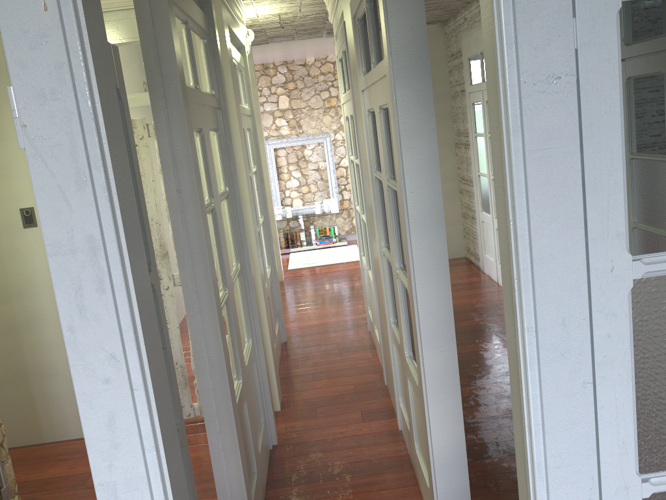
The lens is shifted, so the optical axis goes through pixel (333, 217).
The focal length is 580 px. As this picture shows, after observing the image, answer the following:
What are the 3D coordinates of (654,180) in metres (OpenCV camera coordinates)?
(0.57, -0.07, 1.01)

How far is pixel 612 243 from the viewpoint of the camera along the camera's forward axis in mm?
1012

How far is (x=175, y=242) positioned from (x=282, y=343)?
332 centimetres

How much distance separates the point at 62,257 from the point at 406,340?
7.04ft

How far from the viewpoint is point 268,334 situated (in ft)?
13.0

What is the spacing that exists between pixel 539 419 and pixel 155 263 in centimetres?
97

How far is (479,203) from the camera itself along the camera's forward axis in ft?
21.7

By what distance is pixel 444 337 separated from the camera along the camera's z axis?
2281 millimetres

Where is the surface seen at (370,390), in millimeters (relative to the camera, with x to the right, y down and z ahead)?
(271, 1250, 4176)

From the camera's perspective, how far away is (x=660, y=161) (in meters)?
1.01

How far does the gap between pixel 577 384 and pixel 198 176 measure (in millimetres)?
1563

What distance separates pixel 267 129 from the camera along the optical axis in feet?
30.3

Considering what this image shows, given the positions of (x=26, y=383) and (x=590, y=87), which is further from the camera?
(x=26, y=383)

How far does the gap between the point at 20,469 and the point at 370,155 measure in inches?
118

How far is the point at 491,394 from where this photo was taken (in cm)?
389

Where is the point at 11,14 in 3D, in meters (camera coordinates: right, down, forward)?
(-0.50, -0.32, 0.90)

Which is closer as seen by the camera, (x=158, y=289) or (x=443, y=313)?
(x=158, y=289)

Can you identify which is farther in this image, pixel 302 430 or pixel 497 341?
pixel 497 341

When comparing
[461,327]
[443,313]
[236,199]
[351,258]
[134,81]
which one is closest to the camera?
[443,313]

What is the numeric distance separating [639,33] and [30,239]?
12.4ft

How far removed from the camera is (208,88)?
3146 mm

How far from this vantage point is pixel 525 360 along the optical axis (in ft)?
3.44

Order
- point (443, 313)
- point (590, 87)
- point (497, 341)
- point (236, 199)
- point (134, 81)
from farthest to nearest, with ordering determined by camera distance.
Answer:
point (134, 81) > point (497, 341) > point (236, 199) > point (443, 313) > point (590, 87)
